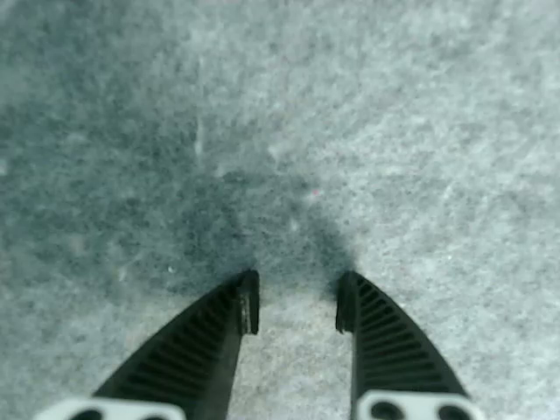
- From this vantage point, how far off is the point at (x=418, y=42)?
(A) 0.214m (B) 0.105m (C) 0.052m (D) 0.025m
- (B)
- For this image, determine the depth of the point at (x=345, y=69).
(A) 0.055m (B) 0.029m (C) 0.107m
- (C)
- Find the distance between the point at (x=108, y=144) and the camera.
(A) 0.225m (B) 0.916m (C) 0.112m (D) 0.454m
- (C)
- Would you say the point at (x=471, y=116) sits under 0.2m away from the camera?
(A) Yes (B) No
- (A)
- Quick one: depth of the point at (x=464, y=90)?
(A) 0.108m (B) 0.068m
- (A)
- Is the point at (x=154, y=86) out past 0.06m from the camera?
(A) Yes (B) No
- (A)
- What's the distance from my viewpoint to the point at (x=59, y=122)?
(A) 0.231m (B) 0.111m
- (B)
